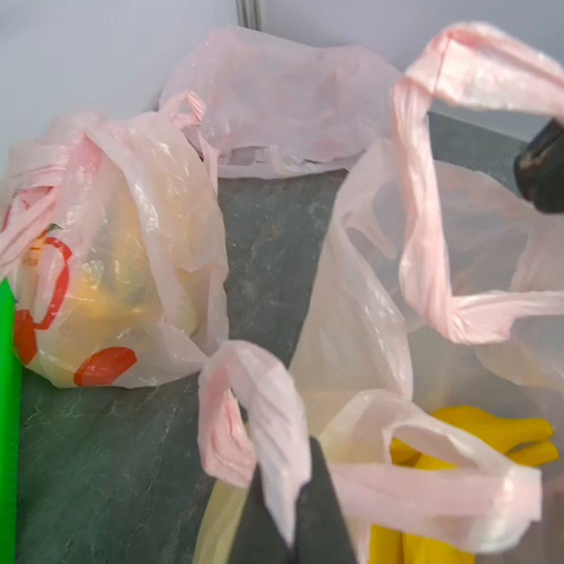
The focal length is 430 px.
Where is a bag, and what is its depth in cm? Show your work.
Location: (102, 237)
Endpoints: (76, 114), (96, 385)
Apparent size = √((96 − 76)² + (385 − 114)²) = 272 px
True size ≈ 21.6 cm
Depth = focal length × true size ÷ apparent size = 430 × 21.6 ÷ 272 = 34.1 cm
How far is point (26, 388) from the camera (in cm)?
38.4
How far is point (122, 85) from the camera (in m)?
0.648
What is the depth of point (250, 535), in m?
0.067
